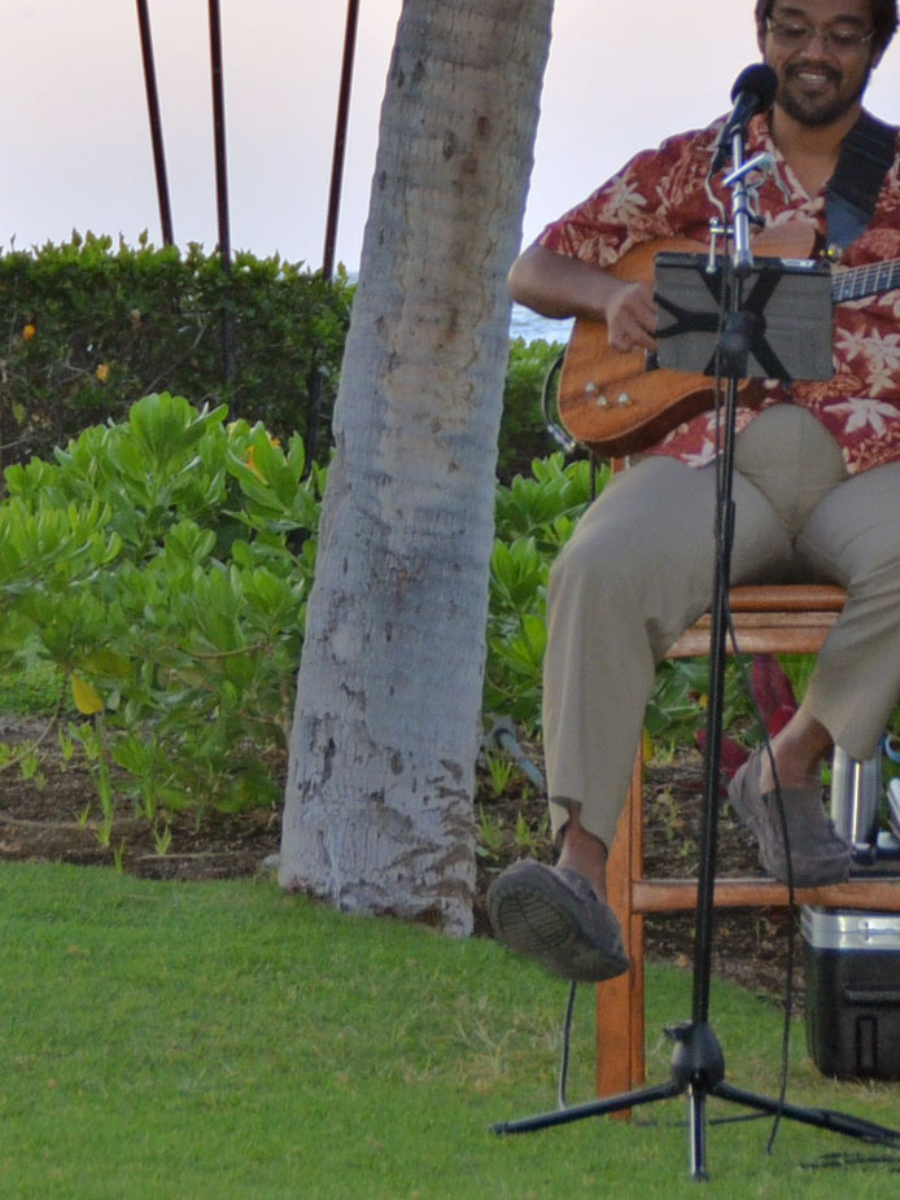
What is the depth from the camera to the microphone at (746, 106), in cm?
696.1
